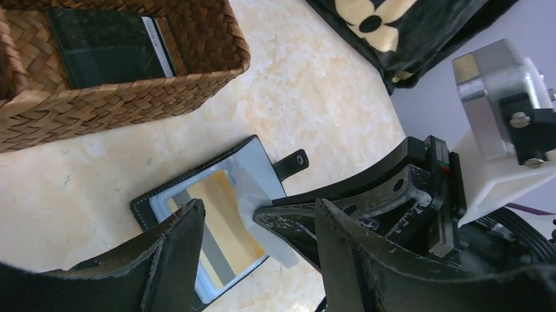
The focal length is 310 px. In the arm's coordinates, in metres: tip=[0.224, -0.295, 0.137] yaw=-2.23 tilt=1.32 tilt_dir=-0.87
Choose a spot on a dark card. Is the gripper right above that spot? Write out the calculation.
Dark card: pixel (105, 45)
Going straight down, the gripper lands at: (156, 237)
Gap right in the picture ~ -0.068 m
Gap up in the picture ~ 0.136 m
Picture right, in the arm's axes = (cos(yaw), sin(yaw)) = (cos(-2.23), sin(-2.23)) = (-0.612, -0.790)
Picture up, in the arm's axes = (-sin(yaw), cos(yaw)) = (0.790, -0.612)
Move = gap right * picture right + gap up * picture up = -0.068 * (-0.612, -0.790) + 0.136 * (0.790, -0.612) = (0.149, -0.030) m
Target = tip + move = (0.224, -0.295) + (0.149, -0.030) = (0.373, -0.325) m
Distance to move = sqrt(0.149**2 + (-0.030)**2) = 0.152 m
Lined up (within 0.02 m)? 0.152 >= 0.02, so no
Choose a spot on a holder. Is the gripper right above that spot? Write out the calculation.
Holder: pixel (254, 149)
Going straight down, the gripper lands at: (156, 237)
Gap right in the picture ~ 0.082 m
Gap up in the picture ~ 0.094 m
Picture right, in the arm's axes = (cos(yaw), sin(yaw)) = (cos(-2.23), sin(-2.23)) = (-0.612, -0.790)
Picture up, in the arm's axes = (-sin(yaw), cos(yaw)) = (0.790, -0.612)
Move = gap right * picture right + gap up * picture up = 0.082 * (-0.612, -0.790) + 0.094 * (0.790, -0.612) = (0.024, -0.122) m
Target = tip + move = (0.224, -0.295) + (0.024, -0.122) = (0.248, -0.417) m
Distance to move = sqrt(0.024**2 + (-0.122)**2) = 0.124 m
Lined up (within 0.02 m)? 0.124 >= 0.02, so no
